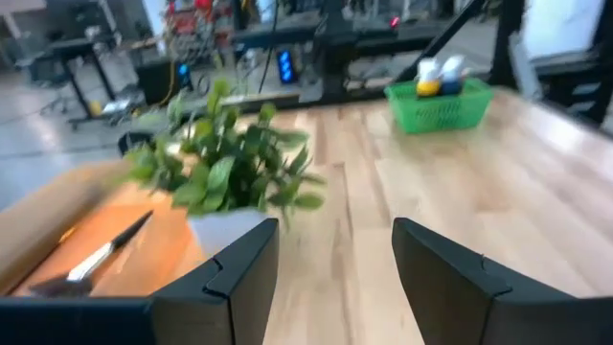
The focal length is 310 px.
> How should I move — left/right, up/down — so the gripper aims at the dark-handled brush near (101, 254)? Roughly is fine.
left 9 inches, down 5 inches
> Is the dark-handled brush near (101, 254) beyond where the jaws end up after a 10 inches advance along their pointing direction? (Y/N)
N
